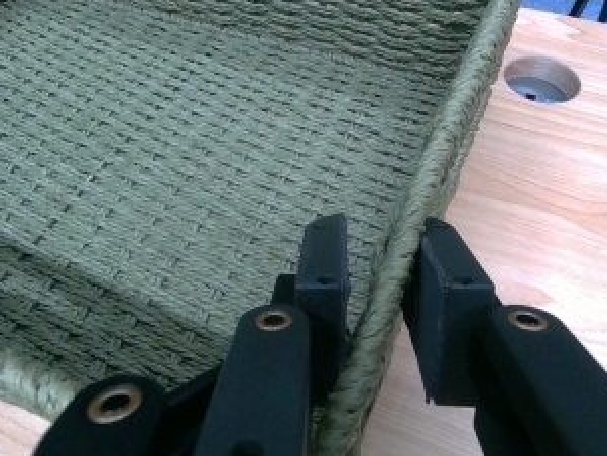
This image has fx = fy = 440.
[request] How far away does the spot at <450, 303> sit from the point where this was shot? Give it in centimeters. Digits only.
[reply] 7.5
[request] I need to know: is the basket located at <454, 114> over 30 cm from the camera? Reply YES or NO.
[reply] NO.
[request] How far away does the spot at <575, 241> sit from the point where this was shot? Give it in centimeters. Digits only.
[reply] 21.3
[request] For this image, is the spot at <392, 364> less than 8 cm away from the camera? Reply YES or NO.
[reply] NO.
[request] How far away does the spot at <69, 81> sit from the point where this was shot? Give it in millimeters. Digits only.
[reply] 302
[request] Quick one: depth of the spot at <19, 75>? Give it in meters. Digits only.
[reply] 0.307
